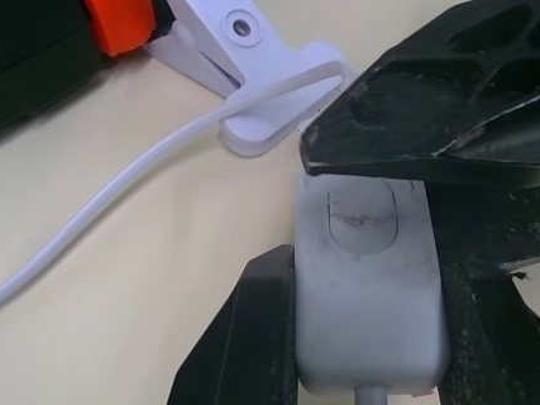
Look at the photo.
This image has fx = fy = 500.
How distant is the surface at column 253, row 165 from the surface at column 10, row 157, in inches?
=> 4.1 in
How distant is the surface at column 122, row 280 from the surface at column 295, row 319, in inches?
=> 4.8 in
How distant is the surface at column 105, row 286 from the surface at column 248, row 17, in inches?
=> 5.2 in
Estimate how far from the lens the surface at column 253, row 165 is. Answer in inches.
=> 8.6 in
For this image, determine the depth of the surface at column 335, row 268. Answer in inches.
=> 3.3 in
